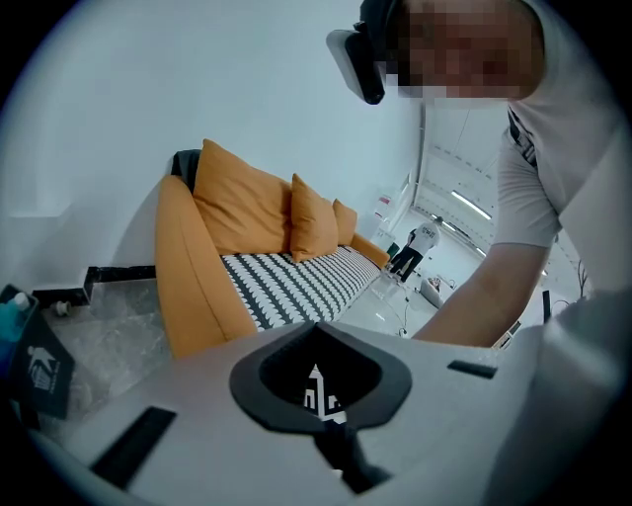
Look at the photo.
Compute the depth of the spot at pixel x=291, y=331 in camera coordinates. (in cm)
approximately 9.0 centimeters
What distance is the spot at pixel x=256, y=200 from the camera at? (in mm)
approximately 508 millimeters
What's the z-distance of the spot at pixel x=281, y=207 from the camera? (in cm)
approximately 61.7 centimeters
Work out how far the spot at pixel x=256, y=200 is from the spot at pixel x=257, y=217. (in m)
approximately 0.066 meters
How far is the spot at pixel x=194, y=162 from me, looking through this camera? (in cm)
approximately 37.8 centimeters
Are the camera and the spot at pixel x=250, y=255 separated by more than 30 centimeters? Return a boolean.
true
